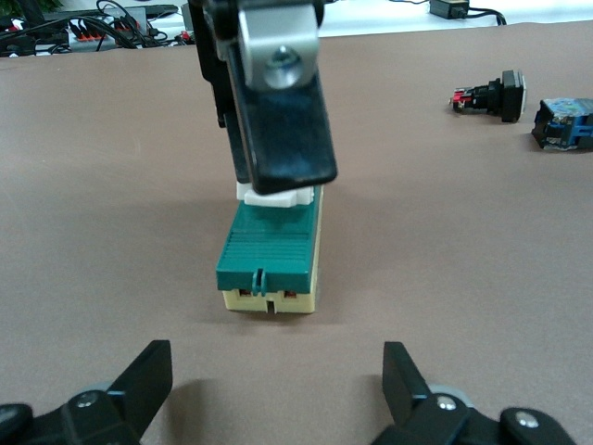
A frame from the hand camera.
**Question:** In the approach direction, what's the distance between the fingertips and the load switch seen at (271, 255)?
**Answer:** Approximately 0.9 cm.

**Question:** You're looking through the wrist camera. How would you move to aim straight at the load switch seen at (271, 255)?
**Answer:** Jog 0.3 cm left and 4.8 cm up.

